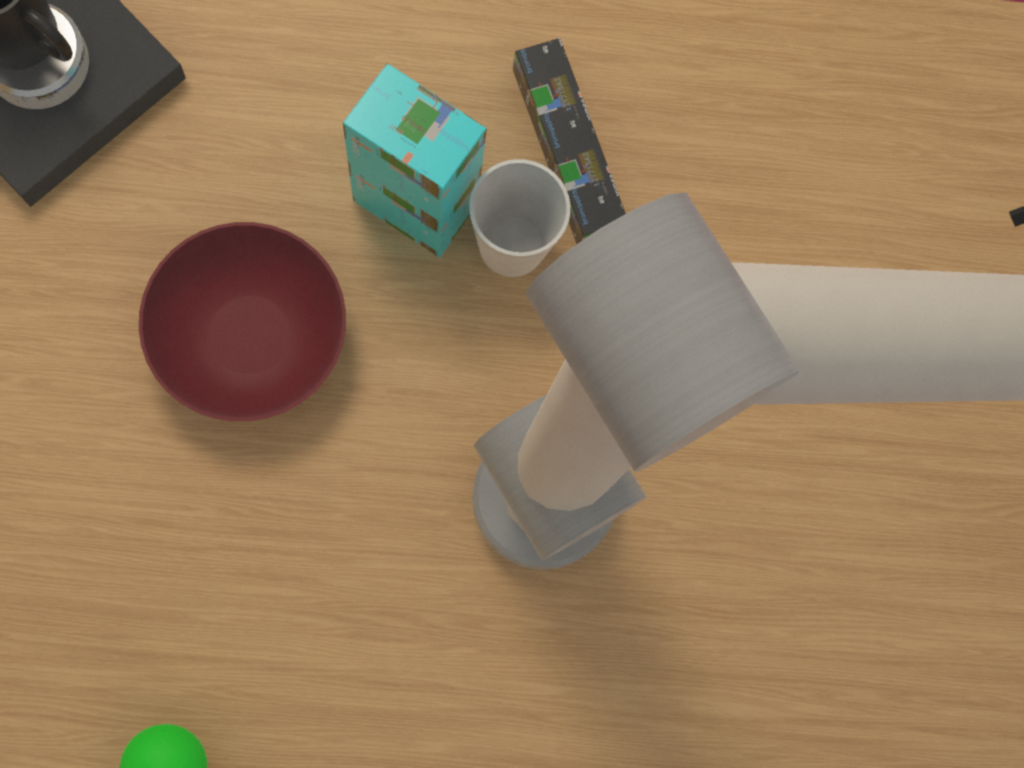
### What's the as-the-crow-flies distance from the cup at 518,215 to the mug at 29,34 in cm?
42 centimeters

### How far back from the lens is the mug at 29,34 in cm?
119 centimeters

### What's the distance between the bowl at 242,321 and the box at 413,159 in cm?
24 centimeters

### Please report the distance between the lens and the bowl at 242,321. Measure in cm.
127 centimeters

### dist the spot at 225,253 to the spot at 217,328 in cm?
6 centimeters

### How far away from the viewer does the box at 413,159 sit in cm?
112 centimeters

